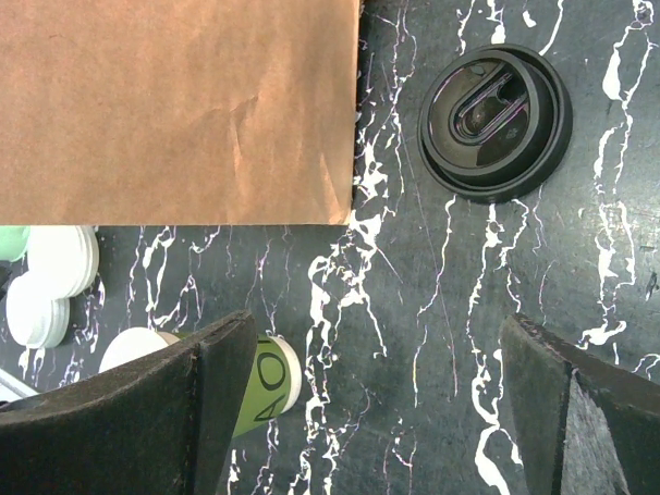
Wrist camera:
Question: Robot, how far forward along the approach axis is the black lid from your fingertips (inches)?
Answer: 5.8 in

Question: lateral offset of the brown paper bag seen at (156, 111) from the gripper fingers (inches)?
Answer: 3.9 in left

Question: Determine the left-right offset of the black lid from the fingertips. Measure in inches.
Answer: 2.5 in right

